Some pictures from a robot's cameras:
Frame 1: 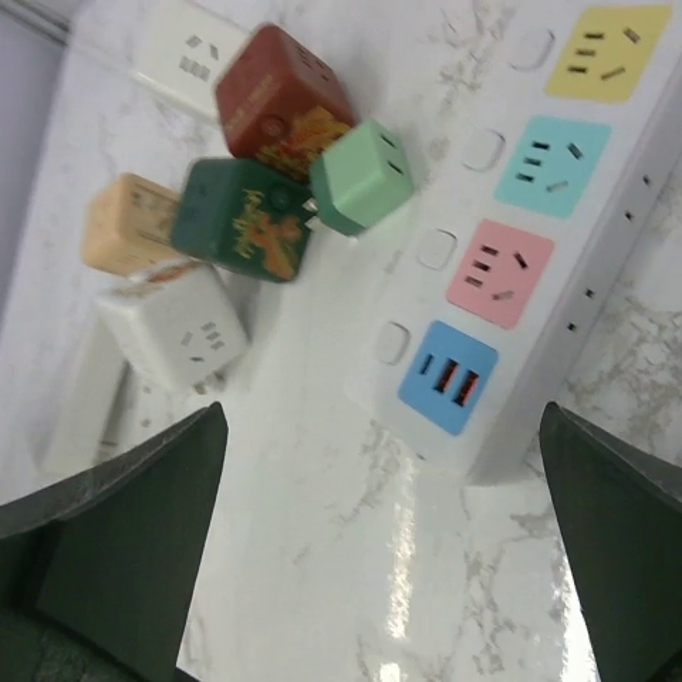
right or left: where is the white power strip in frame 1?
Right
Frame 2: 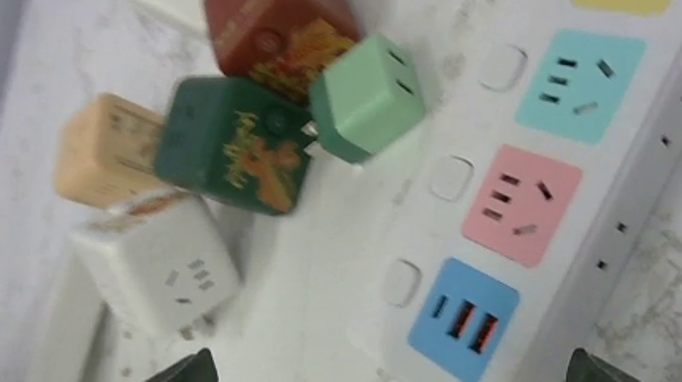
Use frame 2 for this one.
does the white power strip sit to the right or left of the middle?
Right
